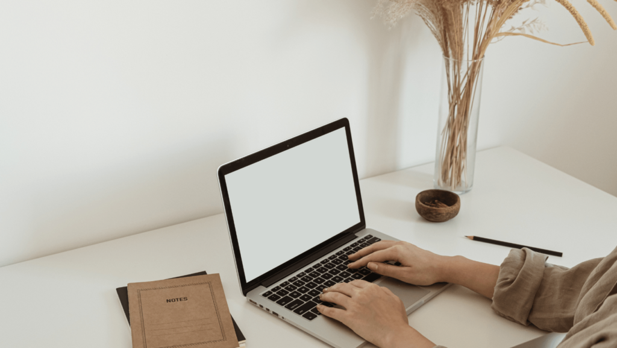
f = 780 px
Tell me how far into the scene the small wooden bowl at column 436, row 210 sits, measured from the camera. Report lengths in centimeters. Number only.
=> 147.7
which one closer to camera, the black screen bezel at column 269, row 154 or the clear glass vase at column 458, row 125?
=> black screen bezel
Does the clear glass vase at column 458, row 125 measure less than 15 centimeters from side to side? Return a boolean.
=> true
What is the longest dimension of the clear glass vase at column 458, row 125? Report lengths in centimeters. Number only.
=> 26.5
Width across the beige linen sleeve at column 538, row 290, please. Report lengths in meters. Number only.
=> 0.131
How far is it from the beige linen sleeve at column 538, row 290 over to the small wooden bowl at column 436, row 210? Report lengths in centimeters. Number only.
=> 29.7
